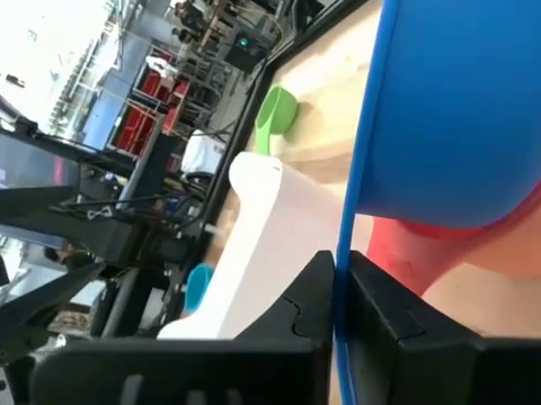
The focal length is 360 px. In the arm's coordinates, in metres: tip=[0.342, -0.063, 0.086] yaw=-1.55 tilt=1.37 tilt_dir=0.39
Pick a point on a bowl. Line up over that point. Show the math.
Bowl: pixel (467, 101)
Spot straight below the gripper: (532, 337)
Gap right in the picture ≈ 0.056 m (measured in the arm's xy plane; from this camera angle, the point appears left of the landing spot)
Gap up in the picture ≈ 0.009 m
Picture right, in the arm's axes = (cos(yaw), sin(yaw)) = (cos(-1.55), sin(-1.55)) = (0.021, -1.000)
Picture up, in the arm's axes = (-sin(yaw), cos(yaw)) = (1.000, 0.021)
Move = gap right · picture right + gap up · picture up = 0.056 · (0.021, -1.000) + 0.009 · (1.000, 0.021) = (0.010, -0.056) m
Goal = tip + move = (0.342, -0.063) + (0.010, -0.056) = (0.352, -0.119) m
Length of the move = √(0.010² + (-0.056)²) = 0.057 m
Lined up before moving (within 0.02 m)? 0.057 ≥ 0.02, so no
